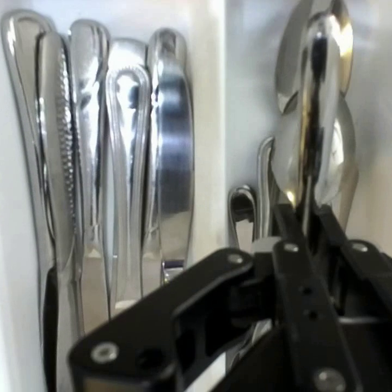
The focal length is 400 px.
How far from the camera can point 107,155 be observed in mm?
195

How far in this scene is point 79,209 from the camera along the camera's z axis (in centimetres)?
19.8

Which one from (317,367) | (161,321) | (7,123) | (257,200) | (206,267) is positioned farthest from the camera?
(257,200)

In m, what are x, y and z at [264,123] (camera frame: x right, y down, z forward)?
(0.034, -0.036, 0.194)

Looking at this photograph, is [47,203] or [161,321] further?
[47,203]

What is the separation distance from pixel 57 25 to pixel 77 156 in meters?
0.060

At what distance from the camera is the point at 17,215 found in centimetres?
18.7

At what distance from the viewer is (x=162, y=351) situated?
8.7cm

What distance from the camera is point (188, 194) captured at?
7.85 inches

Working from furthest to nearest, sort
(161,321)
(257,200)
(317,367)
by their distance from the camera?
(257,200) > (161,321) > (317,367)

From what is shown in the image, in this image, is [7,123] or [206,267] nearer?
[206,267]

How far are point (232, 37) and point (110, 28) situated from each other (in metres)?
0.056

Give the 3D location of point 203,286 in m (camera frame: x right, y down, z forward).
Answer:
(0.002, 0.024, 0.107)

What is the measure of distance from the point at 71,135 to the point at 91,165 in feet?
0.052

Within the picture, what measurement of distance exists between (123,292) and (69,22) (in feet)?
0.432

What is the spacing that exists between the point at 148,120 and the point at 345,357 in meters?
0.146

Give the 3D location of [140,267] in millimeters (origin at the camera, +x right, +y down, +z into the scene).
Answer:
(-28, 37, 209)

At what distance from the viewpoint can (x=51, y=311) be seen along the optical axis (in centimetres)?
20.4

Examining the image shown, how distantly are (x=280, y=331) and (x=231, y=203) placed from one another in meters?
0.116

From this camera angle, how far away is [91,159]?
0.635 feet

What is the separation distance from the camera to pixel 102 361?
3.30 inches

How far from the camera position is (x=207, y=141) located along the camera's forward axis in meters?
0.197

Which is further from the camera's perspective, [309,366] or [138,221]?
[138,221]
